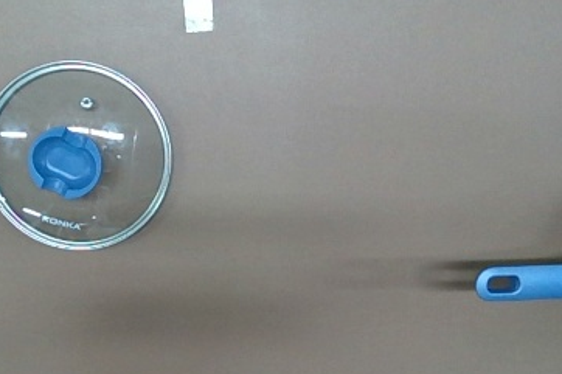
**To move the view from the small white tag near x=199, y=5 over to the blue knob, should the frame pan right or left?**
left

**If I exchange the positions of the small white tag near x=199, y=5 and the blue knob, which way does the small white tag near x=199, y=5 travel in this photo, left or right?**
left

**Ranking the objects by how close they appear to the image's bottom edge, closest first, does the blue knob rank above the small white tag near x=199, y=5?**
yes

